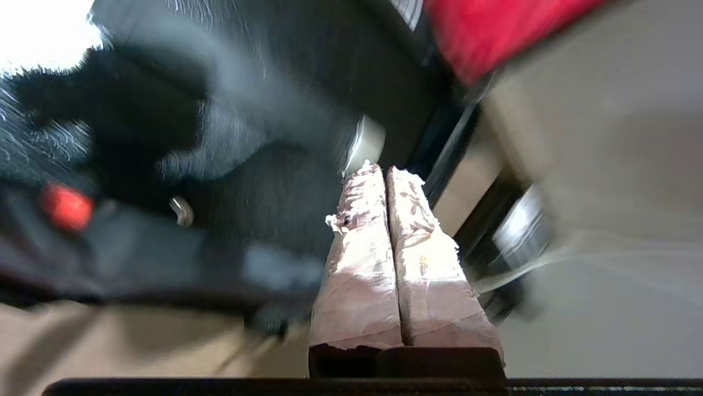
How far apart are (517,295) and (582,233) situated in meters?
0.163

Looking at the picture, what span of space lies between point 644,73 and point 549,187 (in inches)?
10.89

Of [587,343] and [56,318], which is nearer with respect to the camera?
[56,318]

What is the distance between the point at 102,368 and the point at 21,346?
64 millimetres

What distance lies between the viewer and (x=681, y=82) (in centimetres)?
28.4

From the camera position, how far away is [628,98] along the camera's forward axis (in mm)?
329

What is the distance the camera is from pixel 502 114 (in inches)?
18.45

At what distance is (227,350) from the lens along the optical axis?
382mm

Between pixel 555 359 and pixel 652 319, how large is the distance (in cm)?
14.9

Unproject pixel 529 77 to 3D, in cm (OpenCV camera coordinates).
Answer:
(19.3, -13.4, 38.5)

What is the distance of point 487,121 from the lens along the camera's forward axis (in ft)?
1.641

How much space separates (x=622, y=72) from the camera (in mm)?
309

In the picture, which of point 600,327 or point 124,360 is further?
point 600,327

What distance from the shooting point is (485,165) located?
536mm

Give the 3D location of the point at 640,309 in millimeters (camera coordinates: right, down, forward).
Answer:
(435, 166, 529)

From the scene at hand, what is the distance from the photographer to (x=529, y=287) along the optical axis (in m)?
0.641

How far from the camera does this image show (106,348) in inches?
12.42

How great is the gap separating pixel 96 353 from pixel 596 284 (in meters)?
0.690

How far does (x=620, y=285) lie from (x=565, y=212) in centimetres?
13.8

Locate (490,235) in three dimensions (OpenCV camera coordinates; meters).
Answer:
(0.204, 0.053, 0.524)

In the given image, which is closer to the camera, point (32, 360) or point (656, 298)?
point (32, 360)
